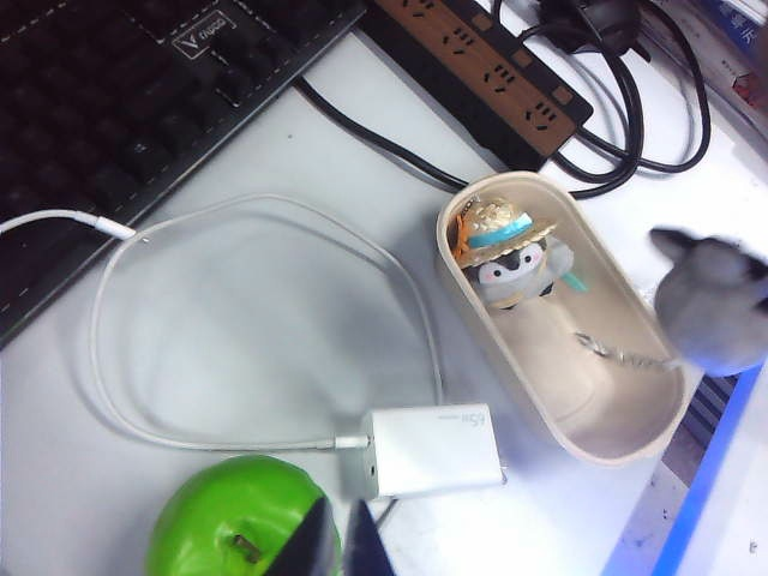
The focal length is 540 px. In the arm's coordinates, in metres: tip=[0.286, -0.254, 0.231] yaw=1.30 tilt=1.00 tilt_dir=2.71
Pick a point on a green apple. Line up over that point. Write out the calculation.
Green apple: at (235, 513)
Going straight down, the gripper lands at: (269, 547)
Gap right in the image ≈ -0.018 m
Gap up in the image ≈ 0.009 m
Image right, in the arm's axes = (cos(yaw), sin(yaw)) = (cos(1.30), sin(1.30)) = (0.267, 0.964)
Image up, in the arm's axes = (-sin(yaw), cos(yaw)) = (-0.964, 0.267)
Move = gap right * image right + gap up * image up = -0.018 * (0.267, 0.964) + 0.009 * (-0.964, 0.267) = (-0.013, -0.015) m
New position = tip + move = (0.286, -0.254) + (-0.013, -0.015) = (0.273, -0.269) m
Distance to move = sqrt((-0.013)^2 + (-0.015)^2) = 0.01985 m
Lined up to begin with (within 0.02 m)? 0.01985 < 0.02, so yes
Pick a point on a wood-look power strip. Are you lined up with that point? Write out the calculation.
Wood-look power strip: at (516, 107)
Going straight down, the gripper lands at: (269, 547)
Gap right in the image ≈ 0.141 m
Gap up in the image ≈ 0.296 m
Image right, in the arm's axes = (cos(yaw), sin(yaw)) = (cos(1.30), sin(1.30)) = (0.267, 0.964)
Image up, in the arm's axes = (-sin(yaw), cos(yaw)) = (-0.964, 0.267)
Move = gap right * image right + gap up * image up = 0.141 * (0.267, 0.964) + 0.296 * (-0.964, 0.267) = (-0.248, 0.215) m
New position = tip + move = (0.286, -0.254) + (-0.248, 0.215) = (0.038, -0.039) m
Distance to move = sqrt((-0.248)^2 + 0.215^2) = 0.328 m
Lined up (within 0.02 m)? 0.328 >= 0.02, so no
